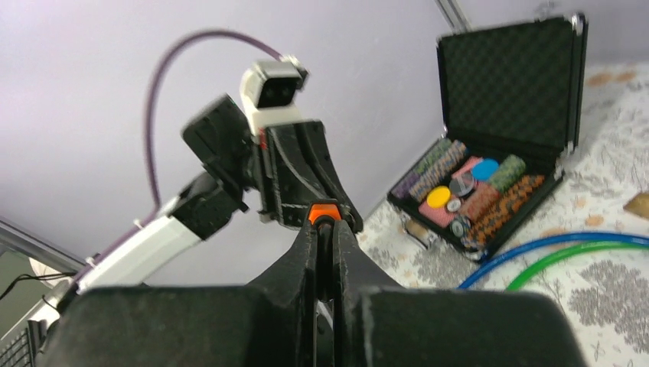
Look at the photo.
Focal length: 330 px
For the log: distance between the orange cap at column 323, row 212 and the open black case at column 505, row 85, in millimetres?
568 mm
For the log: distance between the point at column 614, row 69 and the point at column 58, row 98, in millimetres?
1040 mm
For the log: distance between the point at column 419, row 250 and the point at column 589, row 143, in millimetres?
336 mm
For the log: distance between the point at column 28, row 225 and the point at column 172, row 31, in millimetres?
484 mm
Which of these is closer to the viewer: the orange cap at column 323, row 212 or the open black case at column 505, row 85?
the orange cap
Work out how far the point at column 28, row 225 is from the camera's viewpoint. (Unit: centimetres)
65.8 cm
